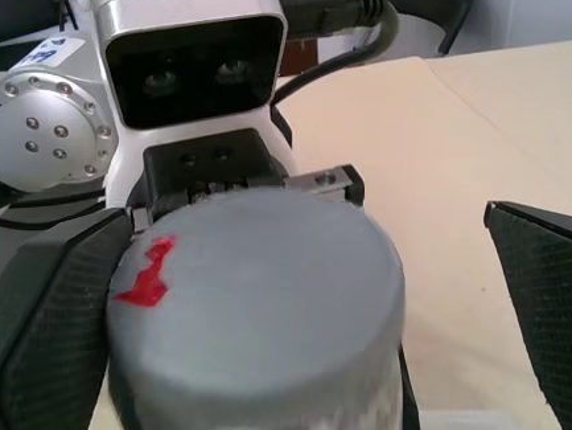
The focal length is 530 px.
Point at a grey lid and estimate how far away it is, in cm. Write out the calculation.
Location: (278, 314)
Opposite edges: (109, 318), (403, 287)
Apparent size = sqrt((403 - 109)^2 + (318 - 287)^2) = 296 px
Real size ≈ 4.4 cm
Depth = focal length * real size / apparent size = 530 * 4.4 / 296 = 7.9 cm
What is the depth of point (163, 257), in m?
0.09
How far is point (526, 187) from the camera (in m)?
0.43
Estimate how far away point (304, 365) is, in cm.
6.6
